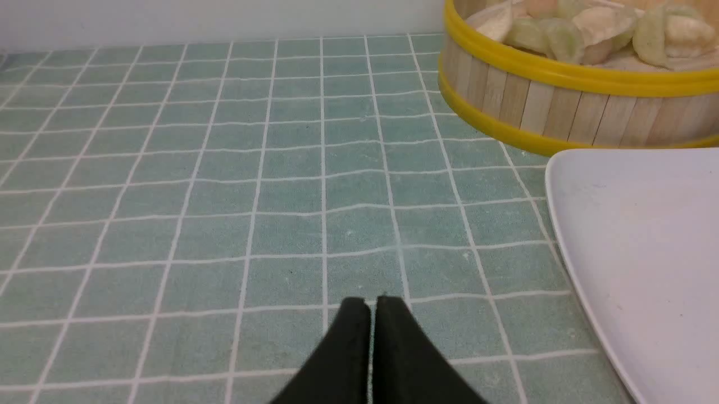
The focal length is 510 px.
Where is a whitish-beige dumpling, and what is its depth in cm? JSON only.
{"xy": [647, 41], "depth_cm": 43.6}
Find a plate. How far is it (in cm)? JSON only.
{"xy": [632, 198], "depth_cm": 33.9}
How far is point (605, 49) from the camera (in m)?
0.423
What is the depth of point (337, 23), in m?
0.554
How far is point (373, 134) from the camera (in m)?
0.415
